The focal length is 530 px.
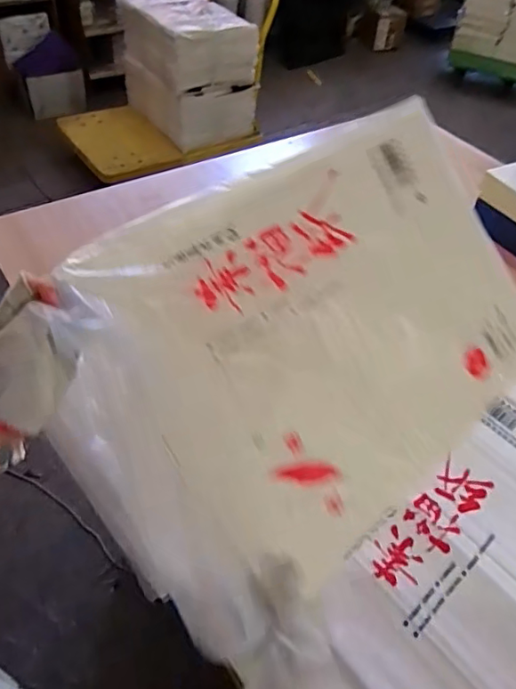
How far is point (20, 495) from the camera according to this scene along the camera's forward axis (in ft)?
4.683

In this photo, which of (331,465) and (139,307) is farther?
(331,465)

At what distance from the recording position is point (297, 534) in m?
0.499

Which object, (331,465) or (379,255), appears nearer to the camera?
(331,465)

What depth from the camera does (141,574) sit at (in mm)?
622

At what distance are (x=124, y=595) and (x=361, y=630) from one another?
85.0 centimetres

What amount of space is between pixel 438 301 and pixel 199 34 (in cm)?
176.1

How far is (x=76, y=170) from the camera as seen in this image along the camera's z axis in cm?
219.5

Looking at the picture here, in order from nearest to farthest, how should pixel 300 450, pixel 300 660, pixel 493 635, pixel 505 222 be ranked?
pixel 300 660 < pixel 300 450 < pixel 493 635 < pixel 505 222

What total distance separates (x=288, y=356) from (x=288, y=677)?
0.278m

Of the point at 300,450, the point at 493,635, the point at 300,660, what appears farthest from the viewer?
the point at 493,635

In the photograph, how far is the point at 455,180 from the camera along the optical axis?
2.392 feet

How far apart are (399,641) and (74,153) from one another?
212.5cm

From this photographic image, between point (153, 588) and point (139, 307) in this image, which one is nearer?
point (139, 307)

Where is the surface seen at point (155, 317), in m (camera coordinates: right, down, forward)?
(-0.093, -0.026, 0.482)

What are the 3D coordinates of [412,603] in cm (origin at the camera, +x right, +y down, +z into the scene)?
(17.7, 29.4, 62.2)

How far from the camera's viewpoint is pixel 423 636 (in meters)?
0.602

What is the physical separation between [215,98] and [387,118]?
1.680 meters

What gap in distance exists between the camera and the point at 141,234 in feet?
1.621

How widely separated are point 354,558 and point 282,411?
22.6cm

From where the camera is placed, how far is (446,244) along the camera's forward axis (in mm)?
696

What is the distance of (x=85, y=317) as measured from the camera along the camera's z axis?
43.1cm

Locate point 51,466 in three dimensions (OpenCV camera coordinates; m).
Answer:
(-0.569, 0.330, 1.492)
